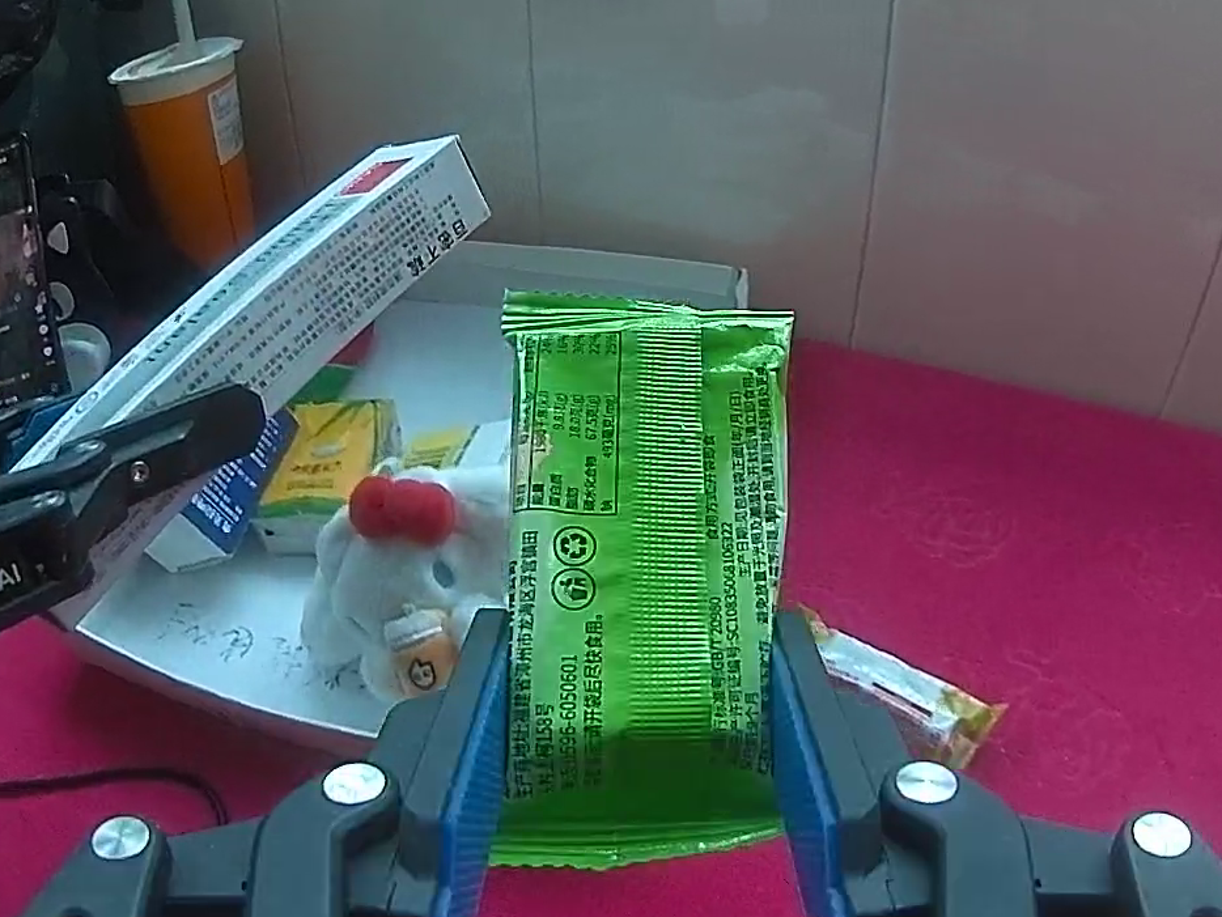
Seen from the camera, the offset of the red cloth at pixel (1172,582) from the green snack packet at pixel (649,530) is 24.6cm right, 5.8cm down and 19.1cm forward.
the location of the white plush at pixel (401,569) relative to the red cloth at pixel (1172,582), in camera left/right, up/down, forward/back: 32.0cm left, 2.8cm up and 6.9cm back
